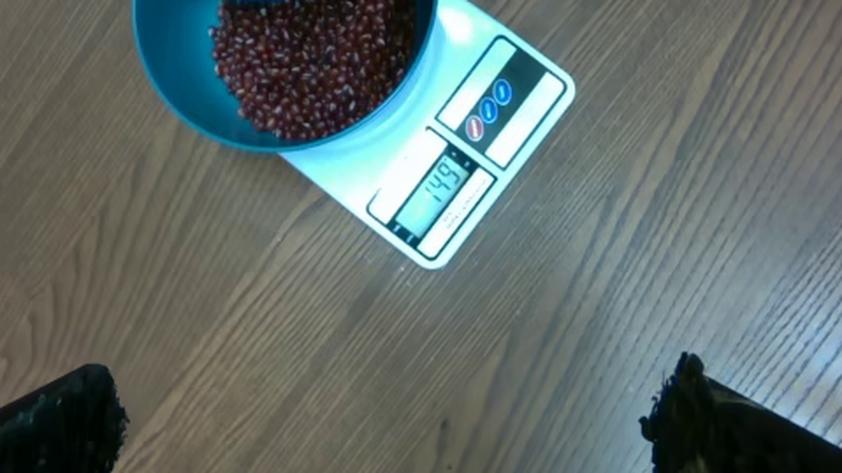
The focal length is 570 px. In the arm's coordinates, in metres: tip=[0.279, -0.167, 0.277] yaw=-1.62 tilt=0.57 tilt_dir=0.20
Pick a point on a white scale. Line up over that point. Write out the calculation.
White scale: pixel (419, 171)
Where the gripper would land: (465, 288)
Offset right in the picture: about -0.029 m
Offset up in the picture: about 0.074 m
Picture right, in the arm's axes = (cos(yaw), sin(yaw)) = (cos(-1.62), sin(-1.62)) = (-0.049, -0.999)
Picture up, in the arm's axes = (-sin(yaw), cos(yaw)) = (0.999, -0.049)
Move = offset right * picture right + offset up * picture up = -0.029 * (-0.049, -0.999) + 0.074 * (0.999, -0.049) = (0.075, 0.025) m
New position = tip + move = (0.279, -0.167) + (0.075, 0.025) = (0.354, -0.142) m
Distance to move = sqrt(0.075^2 + 0.025^2) = 0.079 m
Lined up to begin with (within 0.02 m)? 0.079 >= 0.02, so no
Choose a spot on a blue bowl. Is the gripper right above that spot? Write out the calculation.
Blue bowl: pixel (173, 7)
Where the gripper would land: (465, 288)
Offset right in the picture: about -0.166 m
Offset up in the picture: about 0.164 m
Picture right, in the arm's axes = (cos(yaw), sin(yaw)) = (cos(-1.62), sin(-1.62)) = (-0.049, -0.999)
Picture up, in the arm's axes = (-sin(yaw), cos(yaw)) = (0.999, -0.049)
Move = offset right * picture right + offset up * picture up = -0.166 * (-0.049, -0.999) + 0.164 * (0.999, -0.049) = (0.172, 0.158) m
New position = tip + move = (0.279, -0.167) + (0.172, 0.158) = (0.451, -0.009) m
Distance to move = sqrt(0.172^2 + 0.158^2) = 0.234 m
Lined up (within 0.02 m)? 0.234 >= 0.02, so no
